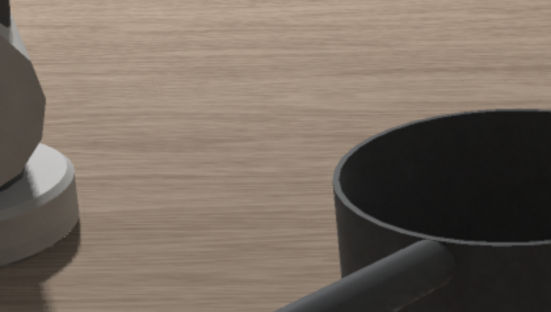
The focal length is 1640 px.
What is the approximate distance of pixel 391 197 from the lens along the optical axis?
0.853 m

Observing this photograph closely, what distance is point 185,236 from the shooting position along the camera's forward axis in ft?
3.180

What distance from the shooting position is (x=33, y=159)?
3.303 ft

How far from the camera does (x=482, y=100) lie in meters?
1.150

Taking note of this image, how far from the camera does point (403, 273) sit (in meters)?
0.678
